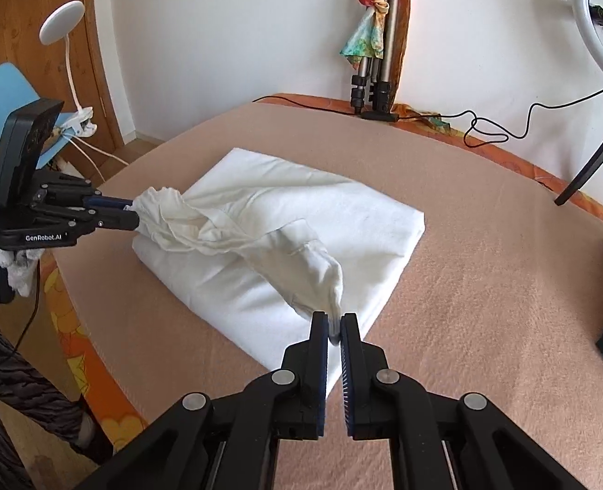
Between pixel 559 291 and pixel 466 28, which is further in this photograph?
pixel 466 28

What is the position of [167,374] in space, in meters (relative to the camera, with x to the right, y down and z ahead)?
(-0.103, 0.096, 0.181)

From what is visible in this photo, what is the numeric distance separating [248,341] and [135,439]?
136 millimetres

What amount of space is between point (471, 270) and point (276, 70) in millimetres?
673

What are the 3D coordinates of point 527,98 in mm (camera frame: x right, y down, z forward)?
(390, -267, 334)

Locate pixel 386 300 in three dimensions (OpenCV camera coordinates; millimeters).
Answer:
(61, 41, 199)

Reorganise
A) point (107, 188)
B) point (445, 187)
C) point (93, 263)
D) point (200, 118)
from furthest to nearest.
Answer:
point (200, 118) → point (107, 188) → point (445, 187) → point (93, 263)

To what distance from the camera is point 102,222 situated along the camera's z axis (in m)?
0.203

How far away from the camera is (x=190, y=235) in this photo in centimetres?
22.0

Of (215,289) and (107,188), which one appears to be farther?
(107,188)

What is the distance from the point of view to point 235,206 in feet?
0.831

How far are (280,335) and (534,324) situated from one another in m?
0.220

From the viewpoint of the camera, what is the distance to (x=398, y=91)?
1.629 feet

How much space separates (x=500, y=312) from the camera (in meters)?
0.197

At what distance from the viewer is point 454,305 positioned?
20.8 centimetres

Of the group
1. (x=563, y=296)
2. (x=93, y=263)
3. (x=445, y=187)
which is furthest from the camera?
(x=445, y=187)

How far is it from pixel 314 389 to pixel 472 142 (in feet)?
1.734

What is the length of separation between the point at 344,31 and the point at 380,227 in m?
0.498

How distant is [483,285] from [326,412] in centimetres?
17.6

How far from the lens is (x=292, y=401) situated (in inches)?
2.71

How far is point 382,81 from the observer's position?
44.7 centimetres

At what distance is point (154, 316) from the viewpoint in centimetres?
21.7

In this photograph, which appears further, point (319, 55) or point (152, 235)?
point (319, 55)
